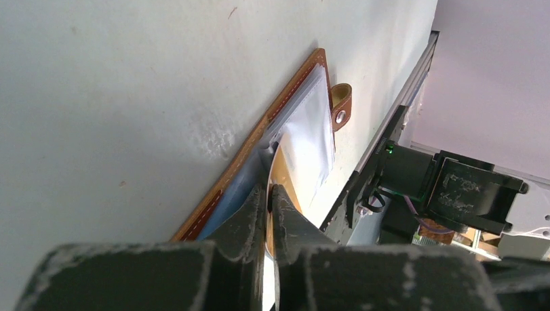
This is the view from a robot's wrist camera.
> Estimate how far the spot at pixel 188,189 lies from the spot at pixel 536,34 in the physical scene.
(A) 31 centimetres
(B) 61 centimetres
(B) 61 centimetres
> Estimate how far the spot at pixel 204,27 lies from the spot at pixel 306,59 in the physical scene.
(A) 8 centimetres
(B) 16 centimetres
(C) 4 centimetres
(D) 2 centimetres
(A) 8 centimetres
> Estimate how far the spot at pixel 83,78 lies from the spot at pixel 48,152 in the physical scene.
2 centimetres.
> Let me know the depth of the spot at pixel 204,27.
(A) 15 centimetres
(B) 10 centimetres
(B) 10 centimetres
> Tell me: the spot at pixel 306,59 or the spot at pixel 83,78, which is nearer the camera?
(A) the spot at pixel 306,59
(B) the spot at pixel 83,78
(B) the spot at pixel 83,78
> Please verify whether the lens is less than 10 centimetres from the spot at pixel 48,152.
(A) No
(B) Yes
(B) Yes
